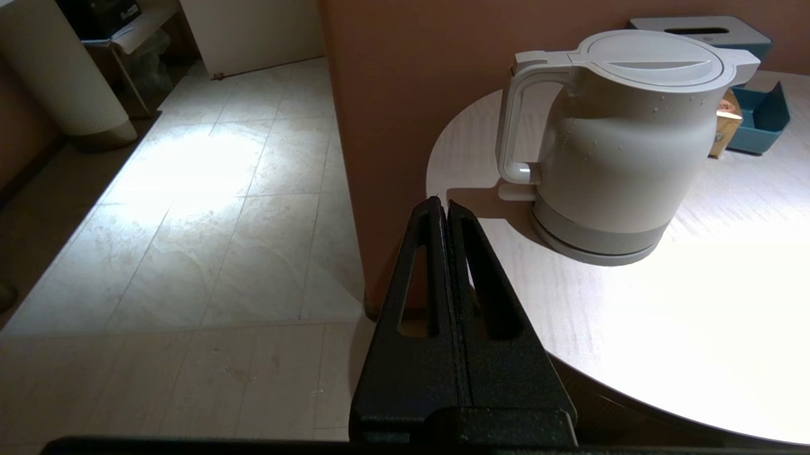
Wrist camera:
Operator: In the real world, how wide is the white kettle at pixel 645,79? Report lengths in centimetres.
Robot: 18.0
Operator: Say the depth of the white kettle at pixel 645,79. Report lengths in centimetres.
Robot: 31.0
